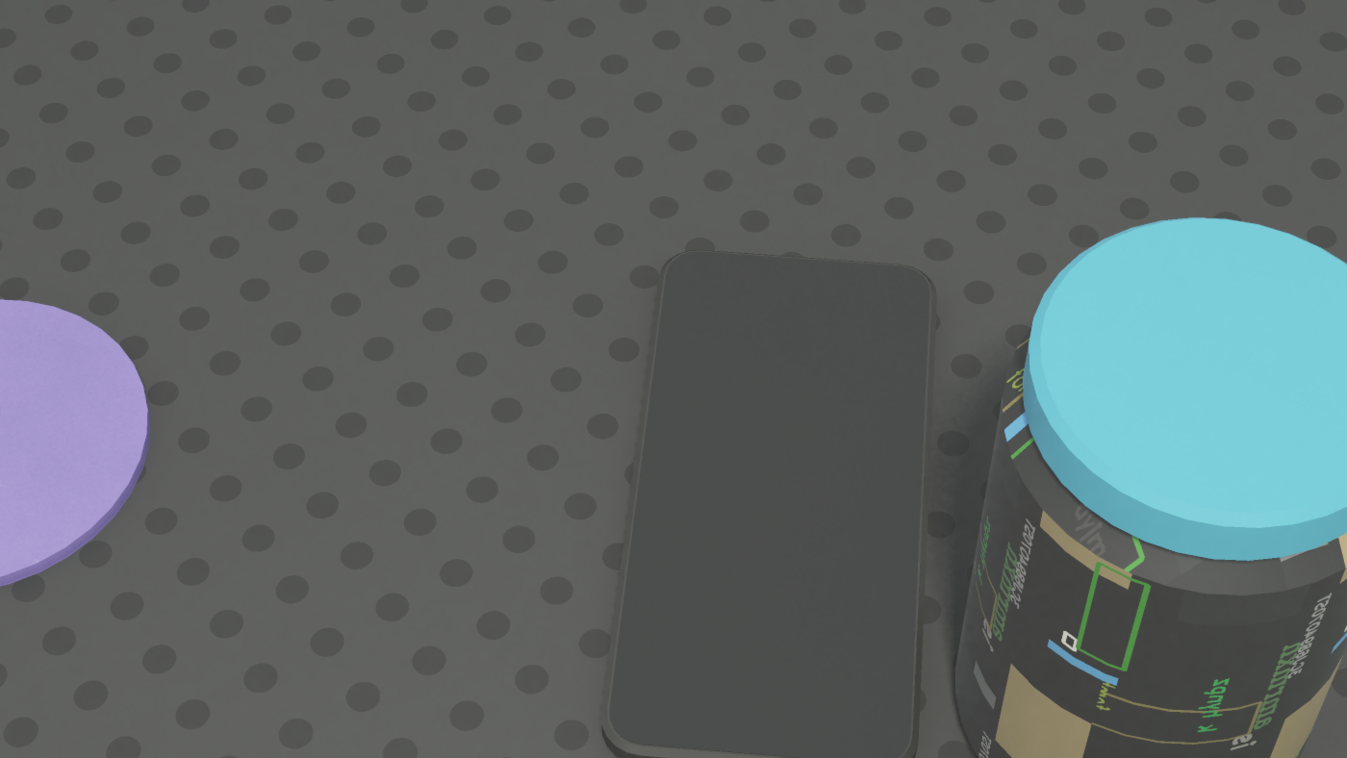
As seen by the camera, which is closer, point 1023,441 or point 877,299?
point 1023,441

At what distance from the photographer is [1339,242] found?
65.6 cm

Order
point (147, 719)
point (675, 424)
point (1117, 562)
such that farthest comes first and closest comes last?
point (675, 424), point (147, 719), point (1117, 562)

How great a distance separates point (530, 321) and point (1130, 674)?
0.216 m

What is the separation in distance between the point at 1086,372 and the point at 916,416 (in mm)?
150

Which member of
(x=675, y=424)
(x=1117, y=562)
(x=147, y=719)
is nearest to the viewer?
(x=1117, y=562)

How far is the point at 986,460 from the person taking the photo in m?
0.613

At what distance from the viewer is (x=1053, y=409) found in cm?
45.9

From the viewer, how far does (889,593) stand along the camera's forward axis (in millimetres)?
580

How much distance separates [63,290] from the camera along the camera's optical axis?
0.649 m

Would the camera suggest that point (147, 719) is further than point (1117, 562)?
Yes

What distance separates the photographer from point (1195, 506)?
44.4cm

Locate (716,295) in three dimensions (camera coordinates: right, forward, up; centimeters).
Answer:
(1.1, 63.6, 2.2)

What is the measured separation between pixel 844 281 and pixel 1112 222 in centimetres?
8.0

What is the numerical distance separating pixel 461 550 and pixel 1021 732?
0.150 m

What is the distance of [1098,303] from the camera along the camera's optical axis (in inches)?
18.63

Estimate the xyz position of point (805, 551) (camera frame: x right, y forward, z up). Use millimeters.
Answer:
(32, 587, -42)

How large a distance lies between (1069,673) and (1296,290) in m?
0.091

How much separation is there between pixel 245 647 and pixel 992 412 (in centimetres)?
19.7

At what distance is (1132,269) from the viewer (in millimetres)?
478

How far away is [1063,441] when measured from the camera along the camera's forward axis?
456 mm

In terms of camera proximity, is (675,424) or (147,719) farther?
(675,424)

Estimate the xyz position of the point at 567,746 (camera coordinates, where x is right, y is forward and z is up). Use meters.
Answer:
(-0.025, 0.565, -0.086)
